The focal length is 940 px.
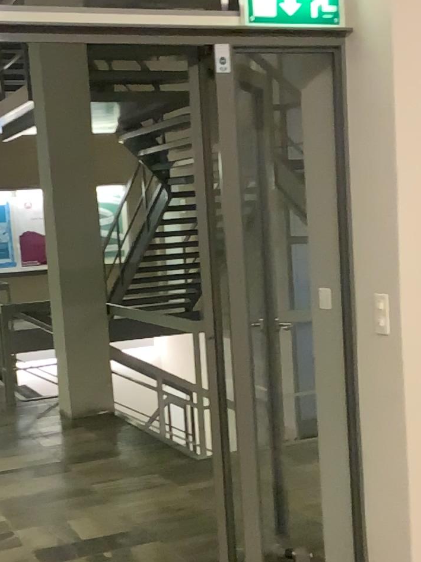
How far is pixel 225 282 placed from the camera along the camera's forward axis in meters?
3.38

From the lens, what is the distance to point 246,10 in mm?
3248

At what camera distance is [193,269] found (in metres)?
3.45

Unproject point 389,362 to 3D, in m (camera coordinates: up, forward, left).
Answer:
(-0.28, 3.28, -0.62)

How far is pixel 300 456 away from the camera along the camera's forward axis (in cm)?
415

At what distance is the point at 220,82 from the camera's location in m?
3.23

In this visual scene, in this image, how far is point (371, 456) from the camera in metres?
3.44

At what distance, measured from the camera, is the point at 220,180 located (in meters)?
3.29

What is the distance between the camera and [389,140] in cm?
321

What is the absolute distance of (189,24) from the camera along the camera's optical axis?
10.5 ft
